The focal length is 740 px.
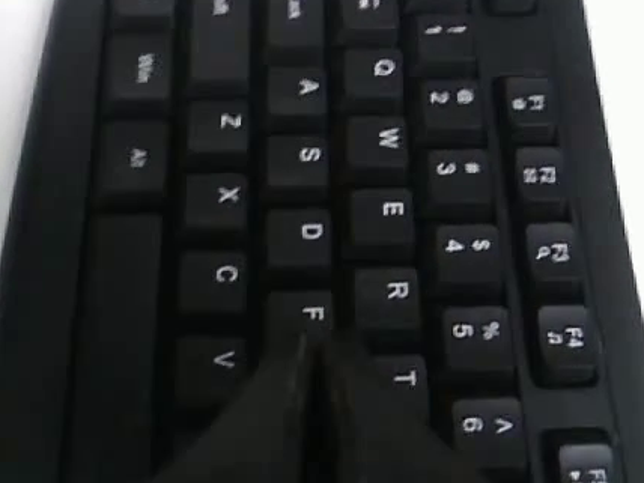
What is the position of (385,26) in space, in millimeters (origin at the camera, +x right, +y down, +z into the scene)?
(16, -55, 187)

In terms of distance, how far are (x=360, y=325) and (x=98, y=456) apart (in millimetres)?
60

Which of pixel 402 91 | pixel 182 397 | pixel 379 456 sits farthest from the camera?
pixel 402 91

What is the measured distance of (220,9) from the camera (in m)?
0.19

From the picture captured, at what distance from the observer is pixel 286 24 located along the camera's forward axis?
0.19 meters

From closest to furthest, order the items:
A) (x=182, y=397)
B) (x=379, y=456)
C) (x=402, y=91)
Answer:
(x=379, y=456) < (x=182, y=397) < (x=402, y=91)

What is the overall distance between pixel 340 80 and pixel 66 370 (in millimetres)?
93

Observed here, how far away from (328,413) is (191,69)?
0.367ft

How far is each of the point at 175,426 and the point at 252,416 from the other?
0.07 meters

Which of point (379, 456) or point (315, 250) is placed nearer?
point (379, 456)

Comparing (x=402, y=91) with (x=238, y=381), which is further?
(x=402, y=91)

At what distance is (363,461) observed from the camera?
0.253 ft

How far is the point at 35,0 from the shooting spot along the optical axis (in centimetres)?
20.5

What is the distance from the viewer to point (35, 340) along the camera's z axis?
16.2 centimetres

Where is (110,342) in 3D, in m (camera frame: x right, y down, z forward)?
(-0.045, 0.022, 0.160)

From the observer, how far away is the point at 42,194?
6.82 inches

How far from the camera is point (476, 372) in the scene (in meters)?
0.16

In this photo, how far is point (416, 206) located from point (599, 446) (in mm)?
63

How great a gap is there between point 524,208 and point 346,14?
6.6 cm

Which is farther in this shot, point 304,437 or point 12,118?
point 12,118

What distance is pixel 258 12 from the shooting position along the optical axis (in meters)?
0.19

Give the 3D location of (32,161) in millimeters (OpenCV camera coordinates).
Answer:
(-69, -19, 177)

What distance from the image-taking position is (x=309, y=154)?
0.573ft
